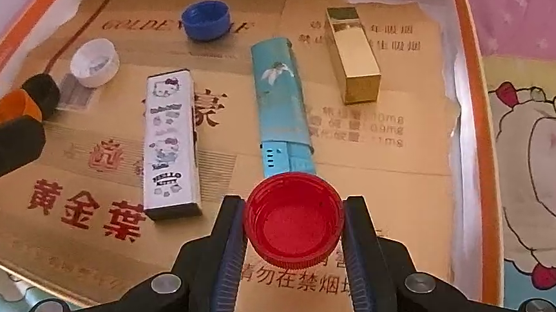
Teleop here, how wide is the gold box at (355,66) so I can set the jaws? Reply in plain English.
I'd say 0.8 inches.
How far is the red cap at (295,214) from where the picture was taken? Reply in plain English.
4.9 inches, roughly.
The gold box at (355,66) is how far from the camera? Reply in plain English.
About 7.6 inches from the camera.
